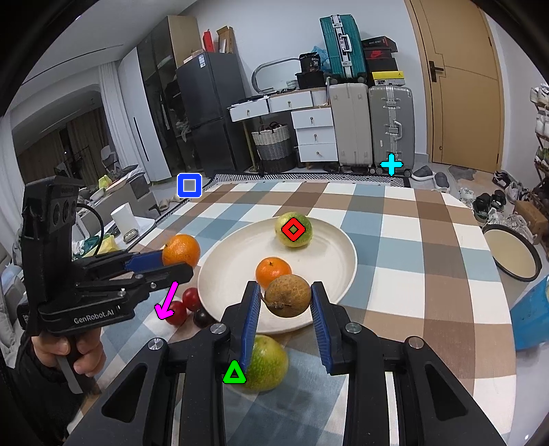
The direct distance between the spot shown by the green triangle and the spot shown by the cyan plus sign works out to 186.8 centimetres.
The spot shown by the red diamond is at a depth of 28.8 centimetres.
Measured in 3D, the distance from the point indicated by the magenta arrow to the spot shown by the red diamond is 23.1 centimetres.
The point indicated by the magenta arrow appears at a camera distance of 25.2 centimetres.
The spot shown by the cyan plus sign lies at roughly 154.4 centimetres from the camera.
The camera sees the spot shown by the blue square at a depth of 247.3 centimetres.
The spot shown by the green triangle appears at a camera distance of 6.7 centimetres.
